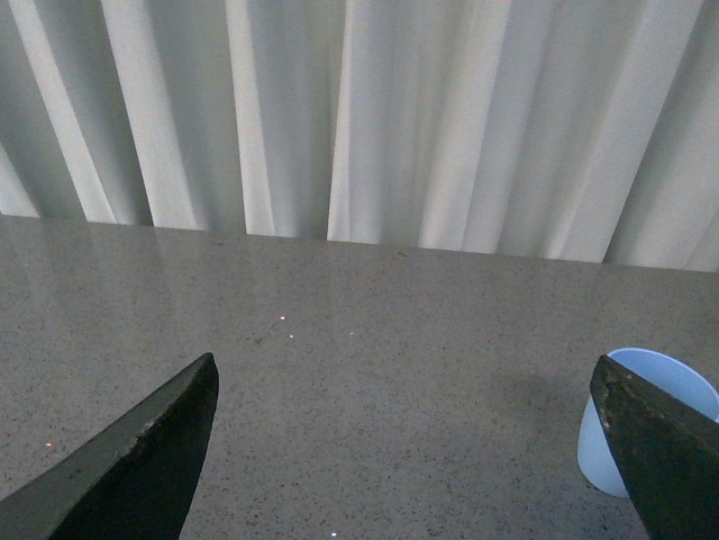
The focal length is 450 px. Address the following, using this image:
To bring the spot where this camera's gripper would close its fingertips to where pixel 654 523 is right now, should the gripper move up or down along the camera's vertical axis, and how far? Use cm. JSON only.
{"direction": "down", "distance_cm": 2.4}

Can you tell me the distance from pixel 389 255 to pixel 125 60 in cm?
43.8

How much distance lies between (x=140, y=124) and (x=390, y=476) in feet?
1.86

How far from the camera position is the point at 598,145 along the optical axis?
22.26 inches

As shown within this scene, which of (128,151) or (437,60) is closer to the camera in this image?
(437,60)

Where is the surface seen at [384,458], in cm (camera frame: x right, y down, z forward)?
(2.2, 15.1, 37.2)

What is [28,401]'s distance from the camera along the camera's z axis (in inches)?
16.40

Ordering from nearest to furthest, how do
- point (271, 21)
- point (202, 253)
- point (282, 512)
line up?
point (282, 512) → point (271, 21) → point (202, 253)

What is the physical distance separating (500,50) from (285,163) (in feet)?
1.04

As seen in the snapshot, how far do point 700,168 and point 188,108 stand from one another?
2.251 feet

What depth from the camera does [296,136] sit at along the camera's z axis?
63.8 centimetres

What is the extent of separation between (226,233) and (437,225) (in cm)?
33.8

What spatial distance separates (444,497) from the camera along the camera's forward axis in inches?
13.51

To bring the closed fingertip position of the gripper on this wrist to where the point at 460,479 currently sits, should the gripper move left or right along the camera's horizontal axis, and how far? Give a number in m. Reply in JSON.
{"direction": "right", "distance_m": 0.072}

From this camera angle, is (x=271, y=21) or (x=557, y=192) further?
(x=557, y=192)

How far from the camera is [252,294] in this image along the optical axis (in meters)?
0.58

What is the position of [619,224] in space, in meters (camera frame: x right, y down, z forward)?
(0.389, -0.077, 0.663)

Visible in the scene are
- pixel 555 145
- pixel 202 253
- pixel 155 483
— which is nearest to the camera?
pixel 155 483

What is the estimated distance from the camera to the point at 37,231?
0.72 m

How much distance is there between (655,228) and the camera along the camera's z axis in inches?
24.97

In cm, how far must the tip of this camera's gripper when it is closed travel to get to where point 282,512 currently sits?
28.4

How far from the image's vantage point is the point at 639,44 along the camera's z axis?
0.49 m

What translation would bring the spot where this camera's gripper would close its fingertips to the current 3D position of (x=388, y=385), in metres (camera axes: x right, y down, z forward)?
(0.020, 0.086, 0.343)

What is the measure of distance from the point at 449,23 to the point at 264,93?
0.796 feet

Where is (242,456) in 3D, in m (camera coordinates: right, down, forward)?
(-0.097, 0.149, 0.371)

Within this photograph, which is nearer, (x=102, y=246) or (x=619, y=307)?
(x=619, y=307)

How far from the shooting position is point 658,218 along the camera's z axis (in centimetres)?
62.5
